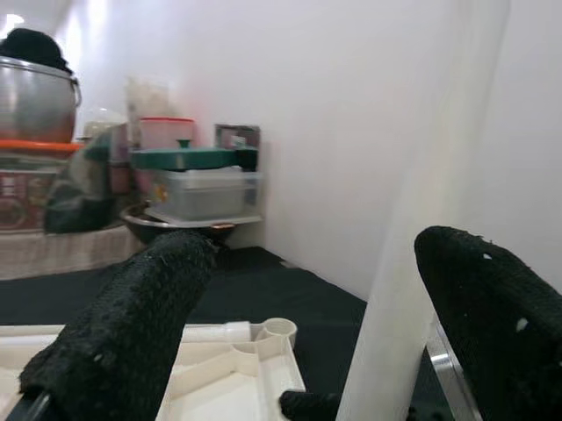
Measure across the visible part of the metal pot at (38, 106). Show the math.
Physical span ≈ 22.4 cm
Endpoints: (36, 140), (41, 65)
Span in pixels = √((41 − 36)² + (140 − 65)²) = 75 px
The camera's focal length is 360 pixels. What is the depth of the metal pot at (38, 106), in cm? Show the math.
Depth = focal length × physical span ÷ span in pixels = 360 × 22.4 ÷ 75 = 107.5 cm
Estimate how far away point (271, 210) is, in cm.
107.2
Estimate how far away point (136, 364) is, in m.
0.061
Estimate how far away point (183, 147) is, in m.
1.066
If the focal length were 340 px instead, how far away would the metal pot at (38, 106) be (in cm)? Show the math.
Depth = focal length × physical span ÷ span in pixels = 340 × 22.4 ÷ 75 = 101.5 cm
